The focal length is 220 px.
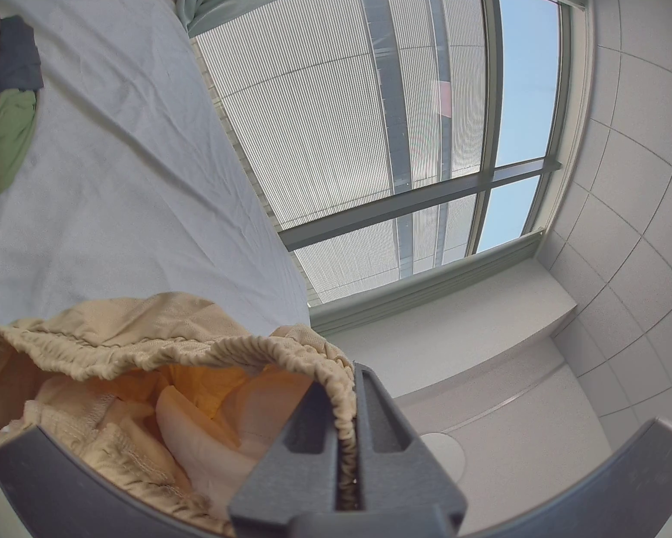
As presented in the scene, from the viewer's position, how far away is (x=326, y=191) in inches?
54.10

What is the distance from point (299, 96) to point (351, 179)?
1.925ft

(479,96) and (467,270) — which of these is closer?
(479,96)

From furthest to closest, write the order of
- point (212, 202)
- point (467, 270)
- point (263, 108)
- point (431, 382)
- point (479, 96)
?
point (467, 270) → point (431, 382) → point (479, 96) → point (263, 108) → point (212, 202)

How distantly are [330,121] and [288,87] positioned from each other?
0.289 m

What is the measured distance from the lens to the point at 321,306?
199.3 centimetres

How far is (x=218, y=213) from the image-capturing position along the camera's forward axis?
66.8cm

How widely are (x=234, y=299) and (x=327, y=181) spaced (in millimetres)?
963

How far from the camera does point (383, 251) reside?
69.02 inches

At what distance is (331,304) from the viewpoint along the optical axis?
6.497 feet

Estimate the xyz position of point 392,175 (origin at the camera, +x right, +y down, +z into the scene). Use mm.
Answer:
(376, -614, 1378)

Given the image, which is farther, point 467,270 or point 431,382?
point 467,270

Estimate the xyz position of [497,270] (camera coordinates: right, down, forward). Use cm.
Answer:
(181.5, 4.6, 217.2)

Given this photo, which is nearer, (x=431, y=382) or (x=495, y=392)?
(x=431, y=382)

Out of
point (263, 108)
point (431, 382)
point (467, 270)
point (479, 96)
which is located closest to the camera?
point (263, 108)

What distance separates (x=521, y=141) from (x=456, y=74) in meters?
0.944

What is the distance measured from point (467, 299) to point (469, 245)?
0.575m

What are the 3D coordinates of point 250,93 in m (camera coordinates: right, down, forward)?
(-0.426, -0.842, 0.856)

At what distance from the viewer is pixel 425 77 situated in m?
0.922

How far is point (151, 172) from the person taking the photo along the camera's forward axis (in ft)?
1.246

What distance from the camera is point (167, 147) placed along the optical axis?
0.438 meters

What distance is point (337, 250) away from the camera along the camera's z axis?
1.638m

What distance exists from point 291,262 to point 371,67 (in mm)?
1247
